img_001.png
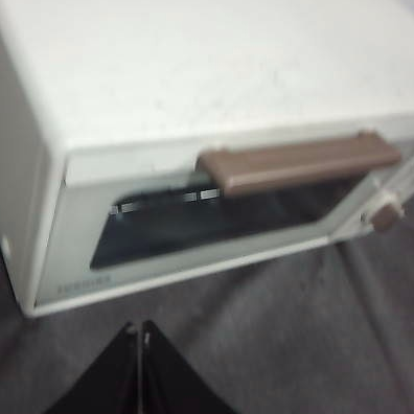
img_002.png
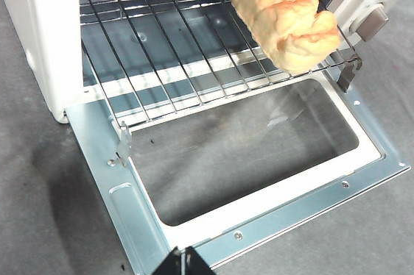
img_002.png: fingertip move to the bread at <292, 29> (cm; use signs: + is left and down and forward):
-9, -9, 19
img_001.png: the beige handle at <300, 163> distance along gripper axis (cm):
15
